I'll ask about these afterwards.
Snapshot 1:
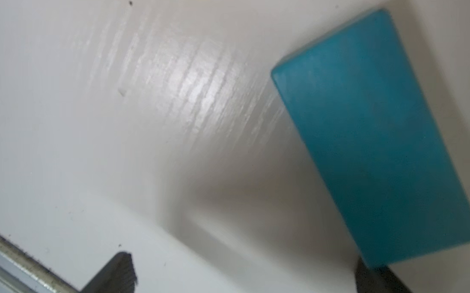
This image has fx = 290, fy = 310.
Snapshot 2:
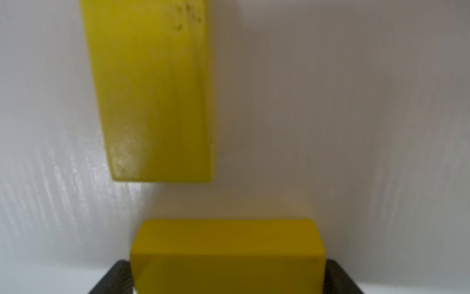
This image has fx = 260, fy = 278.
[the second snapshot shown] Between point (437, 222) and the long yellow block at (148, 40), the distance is 11.1 centimeters.
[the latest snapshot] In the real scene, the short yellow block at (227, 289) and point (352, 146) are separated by 5.8 centimeters, point to point.
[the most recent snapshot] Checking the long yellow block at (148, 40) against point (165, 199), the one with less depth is the long yellow block at (148, 40).
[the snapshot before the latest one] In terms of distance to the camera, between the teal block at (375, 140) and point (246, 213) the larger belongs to point (246, 213).
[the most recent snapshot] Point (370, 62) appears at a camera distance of 7.8 centimeters.
